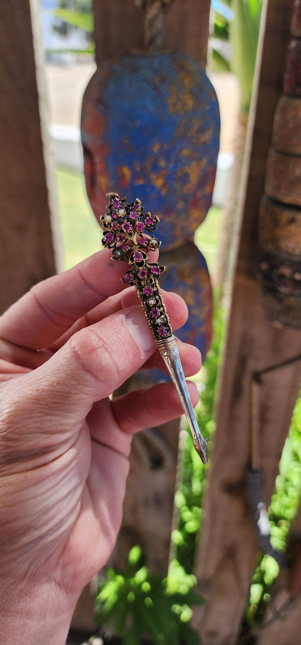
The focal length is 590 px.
Prompt: Going by depth from the camera, is point (133, 78) the nearer one relative to point (42, 112)? Write 1 for yes and 0 for no.
Response: 1

Prompt: What distance separates point (42, 112) from point (133, 78) (cm)? No need to be exact. Leave out the unit.
Response: 7

Prompt: What distance is the silver pin at (149, 289) from the camera at (cm)? No need to be exact. Leave out the unit.
Response: 19

Prompt: In the actual world, point (42, 470) is how far from point (126, 333) (cm)? No need to be exact. Leave out the unit.
Response: 5

Prompt: From where this photo was taken, how far away is point (126, 333) (cm)? No need to be exact. Leave out the unit.
Response: 19

